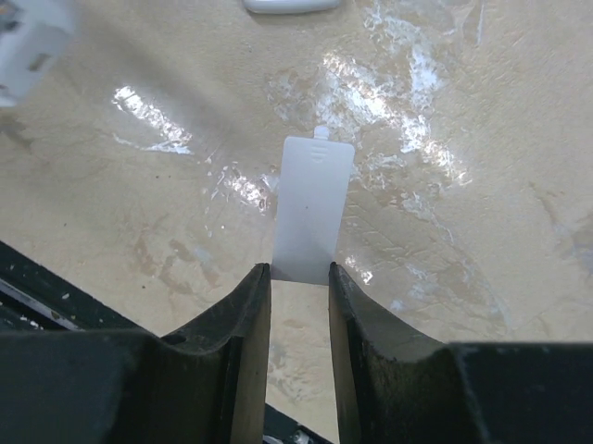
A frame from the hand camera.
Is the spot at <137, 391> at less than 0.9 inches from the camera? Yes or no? no
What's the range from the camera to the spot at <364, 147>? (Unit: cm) 21.4 centimeters
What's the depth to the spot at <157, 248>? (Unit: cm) 23.4 centimeters
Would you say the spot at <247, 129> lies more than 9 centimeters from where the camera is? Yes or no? yes
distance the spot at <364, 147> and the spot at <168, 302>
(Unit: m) 0.165 meters
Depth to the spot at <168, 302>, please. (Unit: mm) 247 millimeters
